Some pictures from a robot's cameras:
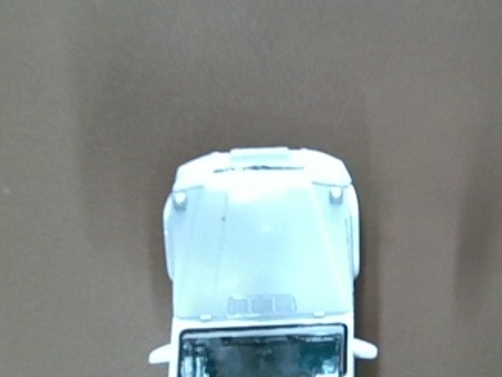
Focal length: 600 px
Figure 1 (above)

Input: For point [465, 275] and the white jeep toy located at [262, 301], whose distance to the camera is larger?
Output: point [465, 275]
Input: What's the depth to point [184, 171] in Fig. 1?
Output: 166 mm
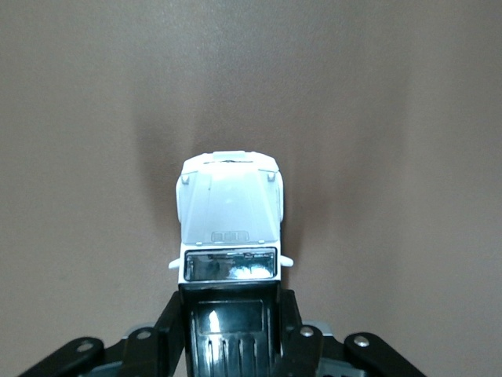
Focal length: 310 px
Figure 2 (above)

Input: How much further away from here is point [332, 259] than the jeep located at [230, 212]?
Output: 42 mm
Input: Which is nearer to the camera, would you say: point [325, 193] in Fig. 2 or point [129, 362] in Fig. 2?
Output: point [129, 362] in Fig. 2
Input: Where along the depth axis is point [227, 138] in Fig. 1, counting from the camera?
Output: 178 mm
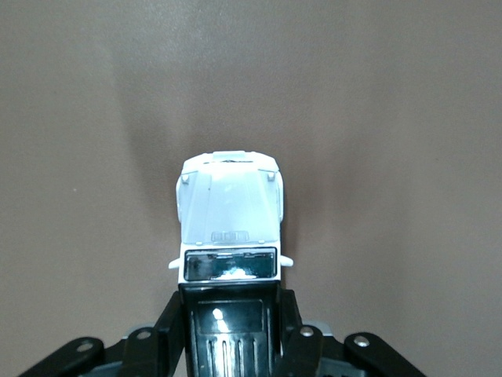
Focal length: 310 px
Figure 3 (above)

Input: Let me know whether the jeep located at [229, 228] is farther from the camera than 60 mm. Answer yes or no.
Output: yes
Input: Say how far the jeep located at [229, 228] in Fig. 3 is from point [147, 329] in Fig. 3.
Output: 52 mm
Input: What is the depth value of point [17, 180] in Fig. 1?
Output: 186 mm
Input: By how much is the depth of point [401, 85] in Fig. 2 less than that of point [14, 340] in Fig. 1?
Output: 37 mm
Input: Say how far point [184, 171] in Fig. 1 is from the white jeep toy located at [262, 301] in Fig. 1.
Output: 43 mm
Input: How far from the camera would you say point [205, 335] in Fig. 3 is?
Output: 130 mm
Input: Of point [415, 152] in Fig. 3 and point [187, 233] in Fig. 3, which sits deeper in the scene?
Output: point [415, 152] in Fig. 3
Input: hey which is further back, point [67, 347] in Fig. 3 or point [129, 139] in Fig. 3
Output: point [129, 139] in Fig. 3
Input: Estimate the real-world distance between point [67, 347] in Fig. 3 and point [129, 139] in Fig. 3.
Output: 100 mm
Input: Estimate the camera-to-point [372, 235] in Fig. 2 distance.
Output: 177 mm
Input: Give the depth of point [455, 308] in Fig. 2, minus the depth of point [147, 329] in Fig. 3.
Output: 70 mm
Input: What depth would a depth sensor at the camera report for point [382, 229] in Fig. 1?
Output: 178 mm
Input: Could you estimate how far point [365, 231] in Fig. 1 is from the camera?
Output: 179 mm
